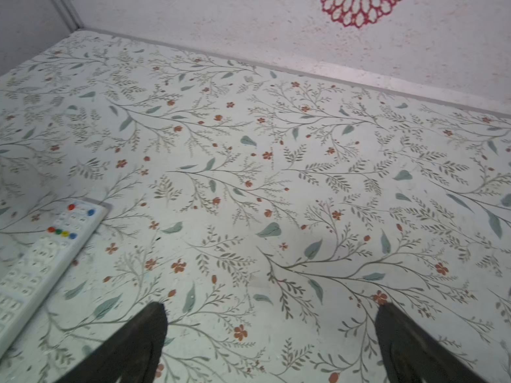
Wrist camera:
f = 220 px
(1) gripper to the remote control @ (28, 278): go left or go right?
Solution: left
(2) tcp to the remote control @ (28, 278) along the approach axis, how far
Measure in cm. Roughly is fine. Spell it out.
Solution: twelve centimetres
